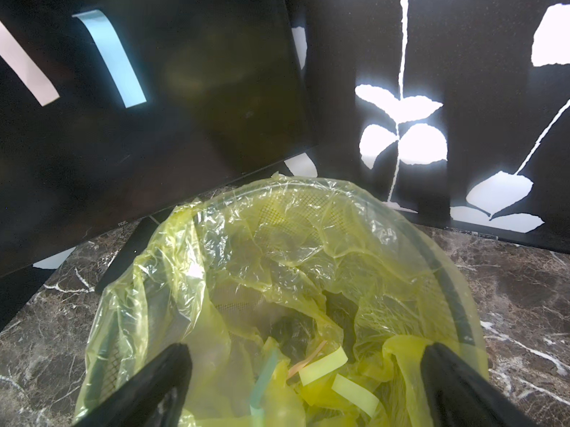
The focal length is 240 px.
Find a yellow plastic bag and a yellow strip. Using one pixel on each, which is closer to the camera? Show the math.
Yellow plastic bag: pixel (285, 266), depth: about 29.4 cm
Yellow strip: pixel (333, 361), depth: about 32.6 cm
Compare the depths: 29.4 < 32.6
Closer: yellow plastic bag
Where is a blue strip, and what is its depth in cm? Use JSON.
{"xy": [104, 35], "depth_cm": 20.6}
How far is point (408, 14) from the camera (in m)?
0.274
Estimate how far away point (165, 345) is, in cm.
19.3
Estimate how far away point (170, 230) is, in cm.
20.3
